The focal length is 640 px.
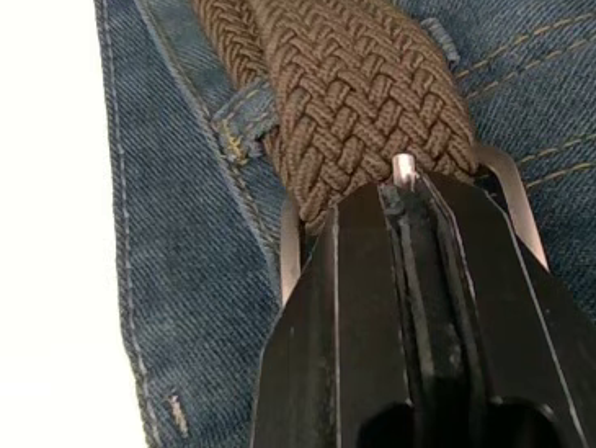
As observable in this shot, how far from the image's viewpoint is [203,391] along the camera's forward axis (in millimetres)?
108

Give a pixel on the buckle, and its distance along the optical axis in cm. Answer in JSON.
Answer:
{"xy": [515, 197], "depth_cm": 9.1}

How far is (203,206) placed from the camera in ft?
0.414

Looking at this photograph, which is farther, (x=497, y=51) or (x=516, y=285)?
(x=497, y=51)

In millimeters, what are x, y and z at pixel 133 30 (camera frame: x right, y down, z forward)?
(-42, -49, 163)

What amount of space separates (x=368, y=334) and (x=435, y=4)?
86 millimetres

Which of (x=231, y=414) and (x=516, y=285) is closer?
(x=516, y=285)

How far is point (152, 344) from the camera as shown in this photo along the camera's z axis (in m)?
0.117

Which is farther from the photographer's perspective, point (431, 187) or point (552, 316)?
point (431, 187)

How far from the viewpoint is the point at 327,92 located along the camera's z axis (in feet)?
0.334

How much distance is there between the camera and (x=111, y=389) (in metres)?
0.128

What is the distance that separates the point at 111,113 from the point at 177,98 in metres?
0.019

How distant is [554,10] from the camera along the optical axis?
11.0cm

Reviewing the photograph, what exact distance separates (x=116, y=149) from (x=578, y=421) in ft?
0.379

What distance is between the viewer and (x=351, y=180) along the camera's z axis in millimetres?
95

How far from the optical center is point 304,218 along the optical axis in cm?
9.5

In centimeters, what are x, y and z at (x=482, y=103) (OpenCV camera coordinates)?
(3.3, -2.1, 11.0)

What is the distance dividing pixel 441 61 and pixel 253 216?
0.043 metres
